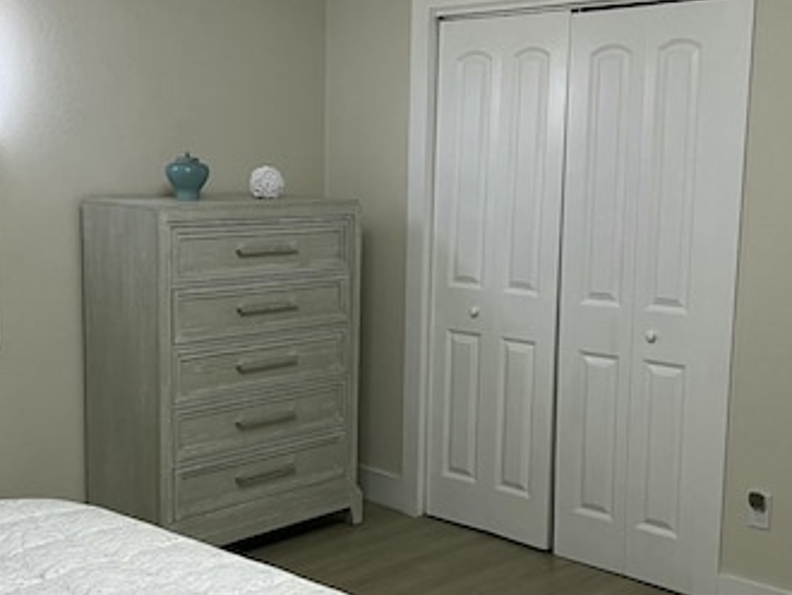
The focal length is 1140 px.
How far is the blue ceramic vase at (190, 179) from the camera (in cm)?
397.9
